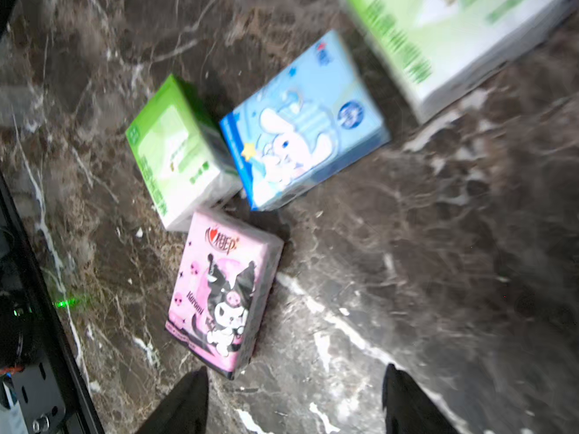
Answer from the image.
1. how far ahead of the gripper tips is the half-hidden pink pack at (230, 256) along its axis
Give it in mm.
approximately 63mm
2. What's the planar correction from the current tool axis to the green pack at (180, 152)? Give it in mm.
65mm left, then 41mm up
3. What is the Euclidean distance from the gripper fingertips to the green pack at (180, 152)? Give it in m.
approximately 0.128m
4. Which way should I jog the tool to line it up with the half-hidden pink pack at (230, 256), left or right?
left
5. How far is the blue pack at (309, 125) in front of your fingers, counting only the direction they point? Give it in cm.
approximately 7.5cm
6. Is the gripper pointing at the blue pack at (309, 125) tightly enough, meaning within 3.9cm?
no
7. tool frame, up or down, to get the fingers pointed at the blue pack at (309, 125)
up
